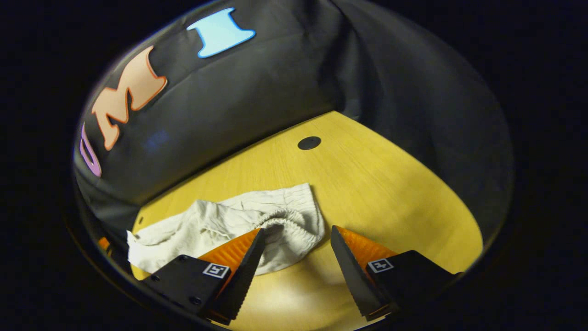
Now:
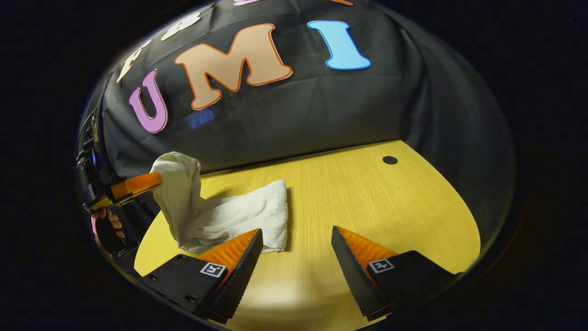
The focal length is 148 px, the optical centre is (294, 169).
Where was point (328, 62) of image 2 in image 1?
[200, 53]
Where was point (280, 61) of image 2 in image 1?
[154, 75]
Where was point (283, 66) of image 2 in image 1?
[157, 79]
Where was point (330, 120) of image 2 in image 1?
[215, 115]
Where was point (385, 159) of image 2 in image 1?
[302, 143]
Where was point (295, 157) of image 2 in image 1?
[205, 167]
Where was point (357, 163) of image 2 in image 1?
[261, 160]
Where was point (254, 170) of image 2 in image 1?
[175, 191]
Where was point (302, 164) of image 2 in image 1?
[208, 174]
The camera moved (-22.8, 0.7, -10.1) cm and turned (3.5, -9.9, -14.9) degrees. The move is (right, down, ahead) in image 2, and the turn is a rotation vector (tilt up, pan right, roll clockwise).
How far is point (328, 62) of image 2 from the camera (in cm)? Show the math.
Match in image 1: (200, 53)
Lens distortion: too large to triangulate
Estimated depth ~ 34.7 cm
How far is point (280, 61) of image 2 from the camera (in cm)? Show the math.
Match in image 1: (154, 75)
Lens distortion: too large to triangulate
Estimated depth ~ 34.4 cm
